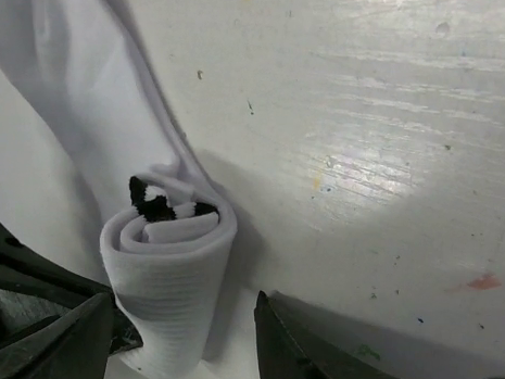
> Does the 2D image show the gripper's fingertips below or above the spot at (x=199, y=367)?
Above
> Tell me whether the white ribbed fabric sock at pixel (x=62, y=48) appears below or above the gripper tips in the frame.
Above
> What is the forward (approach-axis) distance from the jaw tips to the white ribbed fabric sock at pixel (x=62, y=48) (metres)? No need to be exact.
0.12 metres
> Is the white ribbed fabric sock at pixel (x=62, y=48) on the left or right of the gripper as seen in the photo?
Left
